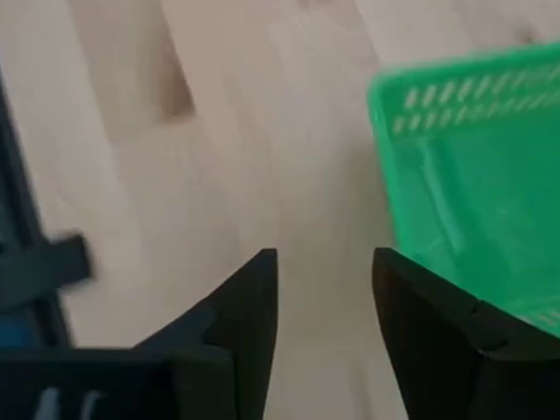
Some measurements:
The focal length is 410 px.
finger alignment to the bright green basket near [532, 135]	right 10.8 cm, up 1.3 cm
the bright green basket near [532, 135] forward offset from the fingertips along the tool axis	10.0 cm
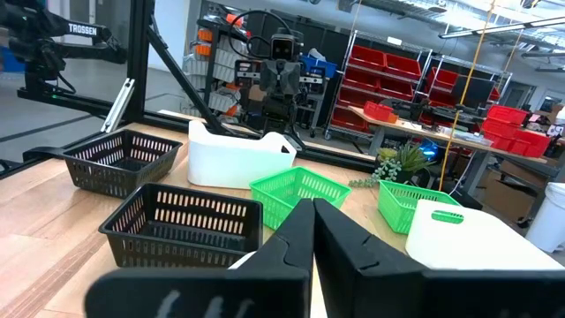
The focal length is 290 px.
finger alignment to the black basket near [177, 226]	left 15.0 cm, down 15.5 cm
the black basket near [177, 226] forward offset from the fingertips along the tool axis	22.1 cm
